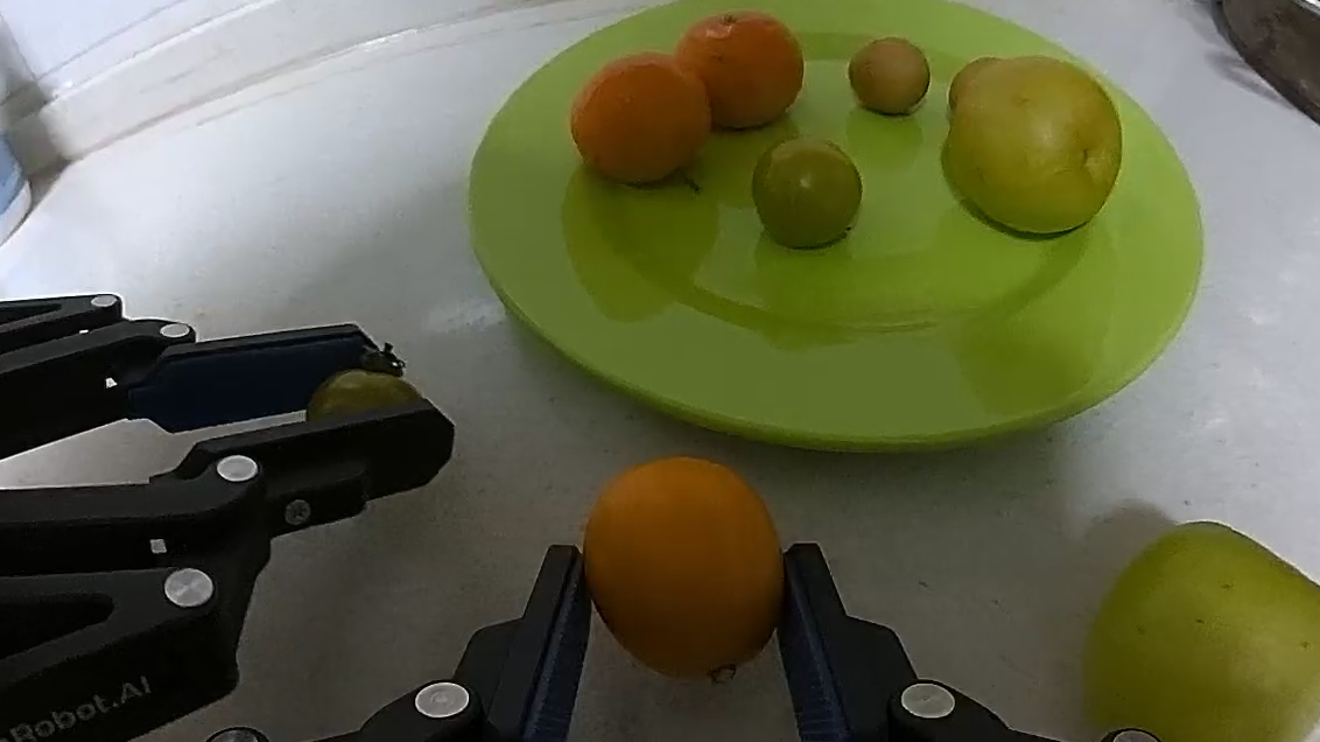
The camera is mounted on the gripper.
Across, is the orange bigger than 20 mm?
yes
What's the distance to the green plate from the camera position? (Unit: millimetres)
I'd say 138 mm.
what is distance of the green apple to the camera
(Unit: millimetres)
Roughly 79 mm from the viewpoint.
